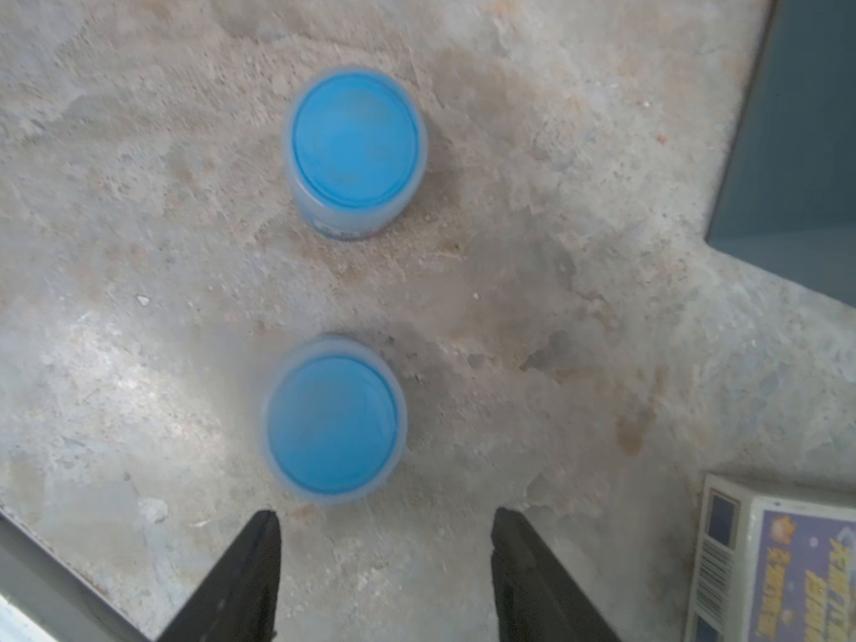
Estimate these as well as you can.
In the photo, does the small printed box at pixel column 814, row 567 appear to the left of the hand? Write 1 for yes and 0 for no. 0
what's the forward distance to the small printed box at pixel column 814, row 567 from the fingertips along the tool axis 1.8 cm
